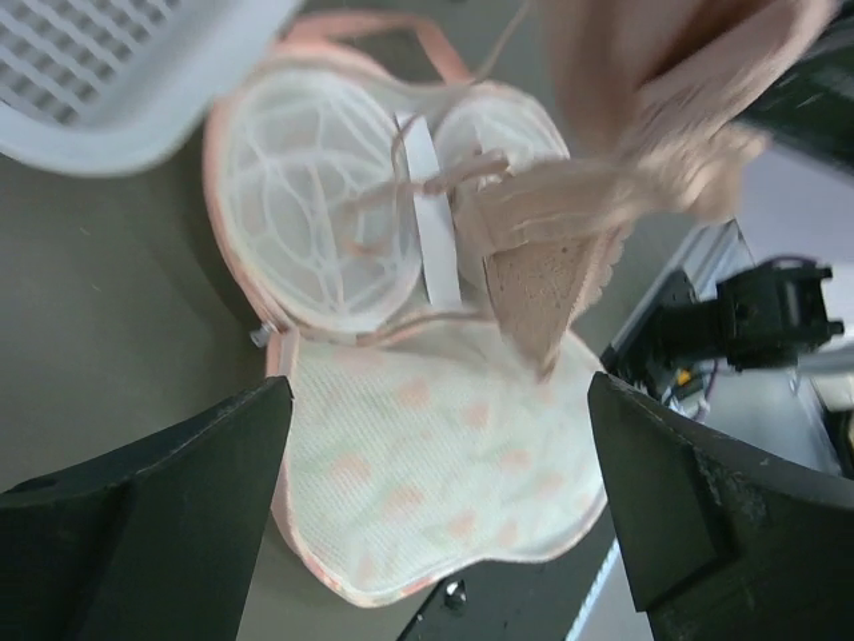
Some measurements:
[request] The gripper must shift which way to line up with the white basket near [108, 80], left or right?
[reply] Left
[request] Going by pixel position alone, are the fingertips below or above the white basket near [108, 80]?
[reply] Below
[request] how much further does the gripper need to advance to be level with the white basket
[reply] About 0.175 m
